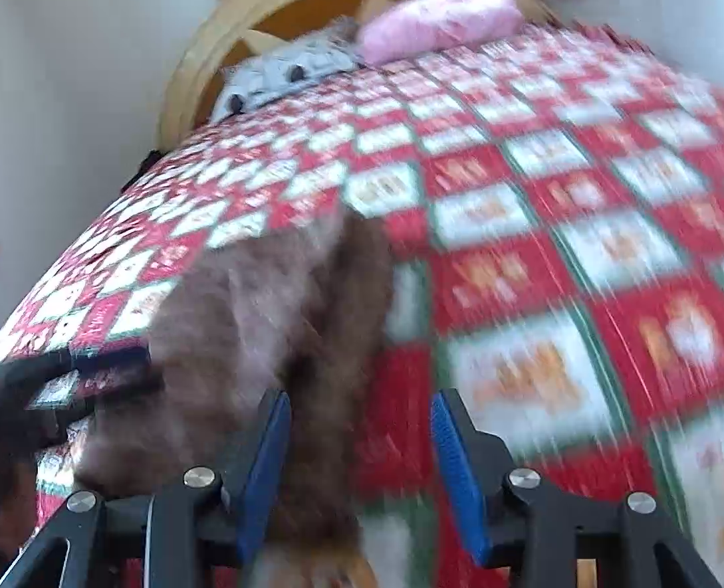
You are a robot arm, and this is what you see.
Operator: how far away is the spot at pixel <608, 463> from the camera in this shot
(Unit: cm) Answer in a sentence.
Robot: From the viewpoint of this photo, the spot at pixel <608, 463> is 13.8 cm away.
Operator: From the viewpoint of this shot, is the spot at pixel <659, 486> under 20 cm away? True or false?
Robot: True.
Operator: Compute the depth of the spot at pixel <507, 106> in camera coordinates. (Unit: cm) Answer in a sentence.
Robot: In this image, the depth of the spot at pixel <507, 106> is roughly 54.1 cm.
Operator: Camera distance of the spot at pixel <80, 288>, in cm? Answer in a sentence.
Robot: From where the picture was taken, the spot at pixel <80, 288> is about 58.5 cm away.
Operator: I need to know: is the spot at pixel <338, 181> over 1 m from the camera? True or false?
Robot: False.
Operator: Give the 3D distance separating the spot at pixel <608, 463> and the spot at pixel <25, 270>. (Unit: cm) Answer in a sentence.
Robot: The 3D distance between the spot at pixel <608, 463> and the spot at pixel <25, 270> comes to 202.0 cm.
